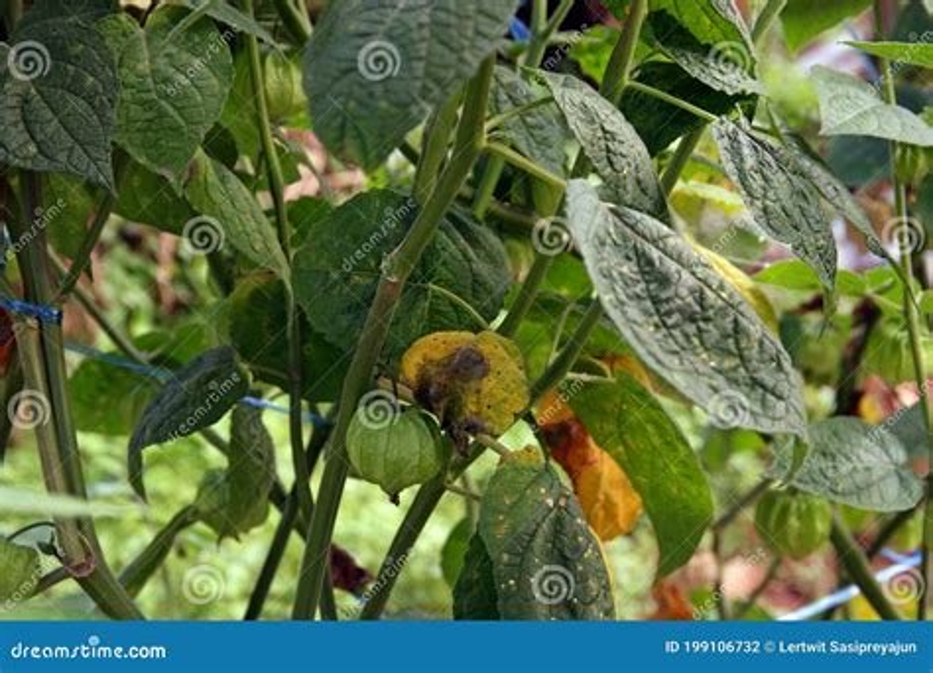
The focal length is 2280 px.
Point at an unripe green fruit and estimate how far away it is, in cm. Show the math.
Pixel: (394, 449)
Edges: (347, 439), (441, 459)
Size in pixels = √((441 − 347)² + (459 − 439)²) = 96 px
Real size ≈ 3.3 cm
Distance = focal length × real size ÷ size in pixels = 2280 × 3.3 ÷ 96 = 78.4 cm
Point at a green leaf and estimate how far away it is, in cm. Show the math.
Pixel: (685, 317)
Edges: (567, 191), (798, 433)
Size in pixels = √((798 − 567)² + (433 − 191)²) = 335 px
Real size ≈ 10.0 cm
Distance = focal length × real size ÷ size in pixels = 2280 × 10.0 ÷ 335 = 68.1 cm
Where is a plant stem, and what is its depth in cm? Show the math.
Pixel: (380, 333)
Edges: (294, 616), (491, 58)
Size in pixels = √((491 − 294)² + (616 − 58)²) = 592 px
Real size ≈ 19.9 cm
Distance = focal length × real size ÷ size in pixels = 2280 × 19.9 ÷ 592 = 76.6 cm
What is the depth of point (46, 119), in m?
0.77
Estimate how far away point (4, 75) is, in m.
0.79
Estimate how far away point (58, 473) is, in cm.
84.7
